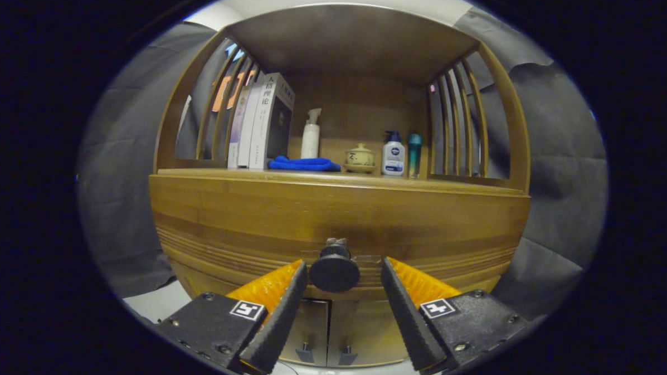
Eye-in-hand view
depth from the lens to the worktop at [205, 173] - 158 mm
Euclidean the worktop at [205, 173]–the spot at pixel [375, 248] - 194 mm
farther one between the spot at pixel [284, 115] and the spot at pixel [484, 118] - the spot at pixel [284, 115]
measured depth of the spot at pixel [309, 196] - 147 mm
